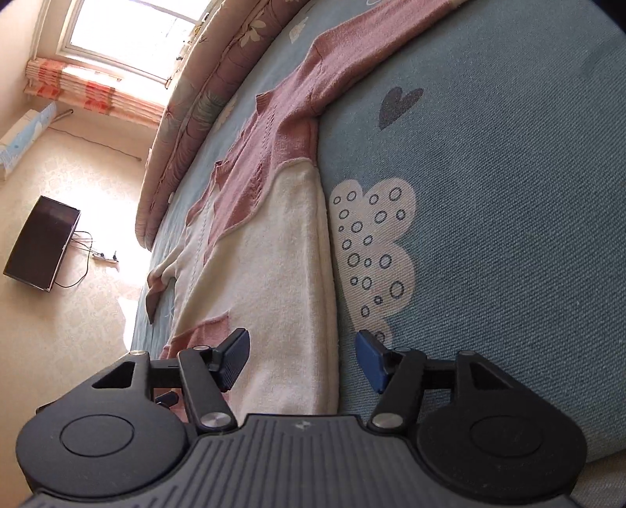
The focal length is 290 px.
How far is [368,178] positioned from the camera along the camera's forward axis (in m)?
0.181

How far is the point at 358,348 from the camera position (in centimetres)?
12.3

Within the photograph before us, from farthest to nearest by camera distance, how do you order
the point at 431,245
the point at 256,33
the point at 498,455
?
the point at 256,33, the point at 431,245, the point at 498,455

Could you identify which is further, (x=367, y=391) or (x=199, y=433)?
(x=367, y=391)

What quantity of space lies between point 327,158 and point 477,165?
0.136 m

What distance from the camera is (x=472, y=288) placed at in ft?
0.353

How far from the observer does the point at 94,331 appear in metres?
1.607

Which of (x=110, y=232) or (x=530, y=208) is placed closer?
(x=530, y=208)

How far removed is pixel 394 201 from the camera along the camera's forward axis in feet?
0.518

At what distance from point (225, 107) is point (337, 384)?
0.986 m

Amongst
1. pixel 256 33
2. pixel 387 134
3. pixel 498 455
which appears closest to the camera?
pixel 498 455

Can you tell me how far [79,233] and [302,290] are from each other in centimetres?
236.6

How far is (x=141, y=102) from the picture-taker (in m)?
2.048

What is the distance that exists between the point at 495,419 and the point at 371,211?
5.54 inches

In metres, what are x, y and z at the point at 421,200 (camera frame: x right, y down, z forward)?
(0.061, -0.036, 0.140)

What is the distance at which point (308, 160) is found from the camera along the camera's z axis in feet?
0.756

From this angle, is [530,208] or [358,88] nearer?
[530,208]

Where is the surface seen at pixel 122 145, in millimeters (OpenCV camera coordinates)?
(-1812, -1243, 2313)

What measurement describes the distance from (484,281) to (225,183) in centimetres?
45.3

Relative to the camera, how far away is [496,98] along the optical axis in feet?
0.346

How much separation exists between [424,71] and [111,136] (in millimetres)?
3133

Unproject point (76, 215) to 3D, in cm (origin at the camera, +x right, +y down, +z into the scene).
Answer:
(-172.7, -40.9, 170.2)

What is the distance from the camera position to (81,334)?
152.6 cm
